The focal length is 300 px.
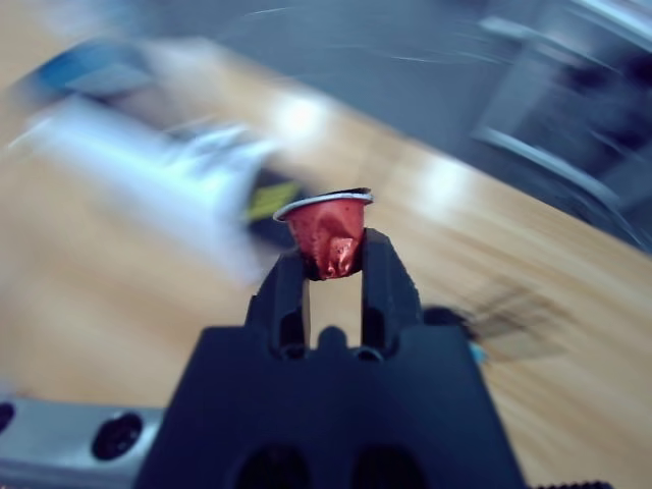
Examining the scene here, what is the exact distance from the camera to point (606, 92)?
5.137ft

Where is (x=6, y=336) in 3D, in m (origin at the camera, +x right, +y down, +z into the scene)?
(-0.422, 0.101, 0.374)

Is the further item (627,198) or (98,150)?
(627,198)

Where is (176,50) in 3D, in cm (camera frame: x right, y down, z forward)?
(-32.4, -43.0, 61.8)

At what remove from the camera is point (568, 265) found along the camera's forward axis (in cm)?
53.7

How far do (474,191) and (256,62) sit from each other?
164.8 centimetres

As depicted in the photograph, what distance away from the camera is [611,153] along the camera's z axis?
5.832ft

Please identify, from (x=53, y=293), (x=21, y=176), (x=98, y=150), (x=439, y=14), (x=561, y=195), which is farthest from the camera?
(x=439, y=14)

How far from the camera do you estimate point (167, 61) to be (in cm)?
60.0

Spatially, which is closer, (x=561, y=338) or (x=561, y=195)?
(x=561, y=338)

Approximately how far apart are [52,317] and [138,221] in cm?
16.7

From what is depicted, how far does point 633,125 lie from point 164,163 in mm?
2335

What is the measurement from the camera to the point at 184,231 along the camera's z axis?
1.147 ft

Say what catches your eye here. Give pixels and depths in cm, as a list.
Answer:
- red capsule (329, 228): 10.1 cm

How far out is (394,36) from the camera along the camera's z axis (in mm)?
1985

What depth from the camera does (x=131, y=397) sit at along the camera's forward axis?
0.37 metres

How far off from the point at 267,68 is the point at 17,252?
165.7 centimetres

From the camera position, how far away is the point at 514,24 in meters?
1.96
